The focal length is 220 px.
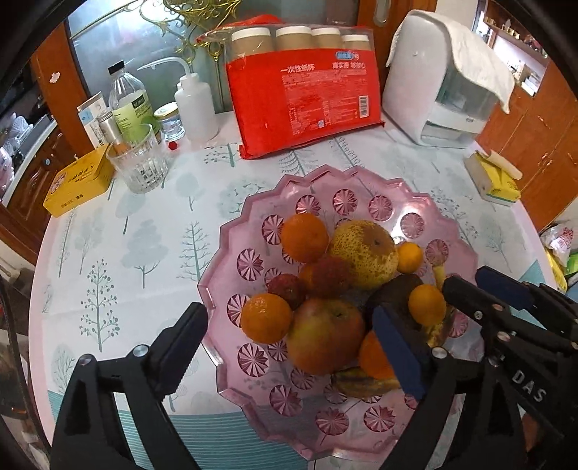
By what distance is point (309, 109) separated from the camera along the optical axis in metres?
0.284

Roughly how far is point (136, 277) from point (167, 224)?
8.3 centimetres

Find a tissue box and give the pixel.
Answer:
(495,180)

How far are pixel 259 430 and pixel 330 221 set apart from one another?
209 mm

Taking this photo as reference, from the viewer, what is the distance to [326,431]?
0.123 m

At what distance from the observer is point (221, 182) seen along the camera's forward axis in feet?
0.998

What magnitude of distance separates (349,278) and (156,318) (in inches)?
8.22

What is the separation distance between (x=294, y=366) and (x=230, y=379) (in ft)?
0.208

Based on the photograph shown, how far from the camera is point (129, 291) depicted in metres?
0.222

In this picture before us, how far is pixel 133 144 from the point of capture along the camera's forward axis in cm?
30.7

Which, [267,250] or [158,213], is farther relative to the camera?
[158,213]

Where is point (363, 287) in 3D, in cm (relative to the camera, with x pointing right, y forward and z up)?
(7.1, 19.6, -4.0)

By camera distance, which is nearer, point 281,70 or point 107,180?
point 281,70

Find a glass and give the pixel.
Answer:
(139,165)

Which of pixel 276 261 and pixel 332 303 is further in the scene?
pixel 276 261

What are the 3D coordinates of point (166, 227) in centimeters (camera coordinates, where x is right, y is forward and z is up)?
(-16.2, 26.6, 2.3)

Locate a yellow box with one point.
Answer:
(77, 180)

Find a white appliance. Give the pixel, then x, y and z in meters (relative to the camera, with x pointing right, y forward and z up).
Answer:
(429, 79), at (0.249, 0.245, 0.289)

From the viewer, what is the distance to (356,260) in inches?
7.36

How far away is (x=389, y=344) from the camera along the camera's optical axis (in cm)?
8.7

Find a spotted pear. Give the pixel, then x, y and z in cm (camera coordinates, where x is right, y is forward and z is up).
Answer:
[363, 253], at (6.6, 18.6, -0.7)

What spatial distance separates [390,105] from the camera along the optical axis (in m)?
0.383

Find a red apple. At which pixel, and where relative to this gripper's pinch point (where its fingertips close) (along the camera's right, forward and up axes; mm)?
(325, 334), offset (28, 21, -30)
